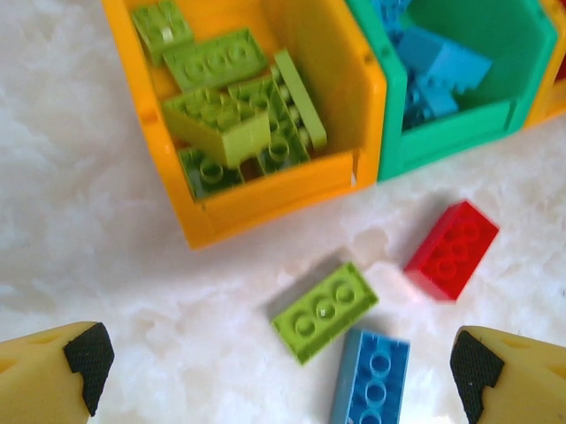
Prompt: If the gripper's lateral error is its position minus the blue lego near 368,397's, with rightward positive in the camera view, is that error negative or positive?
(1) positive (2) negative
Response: 2

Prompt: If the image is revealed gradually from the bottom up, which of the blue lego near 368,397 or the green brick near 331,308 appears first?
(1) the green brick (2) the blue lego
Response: 2

